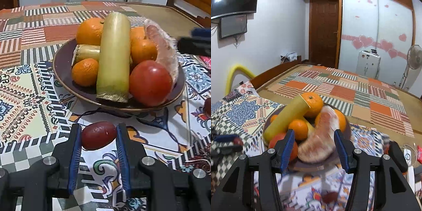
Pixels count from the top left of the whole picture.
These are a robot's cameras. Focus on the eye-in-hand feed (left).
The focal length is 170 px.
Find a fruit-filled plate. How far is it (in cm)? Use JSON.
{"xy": [63, 71], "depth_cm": 22.7}
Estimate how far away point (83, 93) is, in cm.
19.4
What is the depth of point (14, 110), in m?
0.192
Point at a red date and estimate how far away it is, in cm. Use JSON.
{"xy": [98, 136], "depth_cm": 11.3}
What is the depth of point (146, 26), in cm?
22.5
